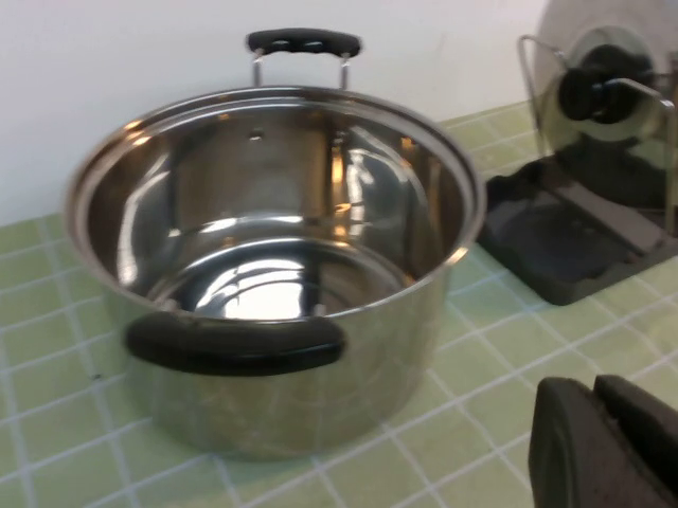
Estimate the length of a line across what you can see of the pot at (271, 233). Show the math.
Physical span ≈ 25.0 cm
Edges: (176, 103), (397, 409)
Span in pixels = √((397 - 176)² + (409 - 103)²) = 377 px
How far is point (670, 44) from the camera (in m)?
0.424
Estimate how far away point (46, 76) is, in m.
0.506
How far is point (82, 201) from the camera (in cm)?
36.3
